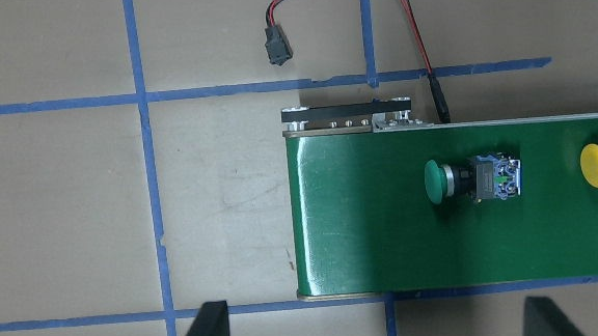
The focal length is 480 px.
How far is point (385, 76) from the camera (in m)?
0.497
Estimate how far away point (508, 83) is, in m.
0.498
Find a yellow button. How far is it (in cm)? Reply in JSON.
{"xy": [596, 163], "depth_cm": 41.6}
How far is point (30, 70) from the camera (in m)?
0.495
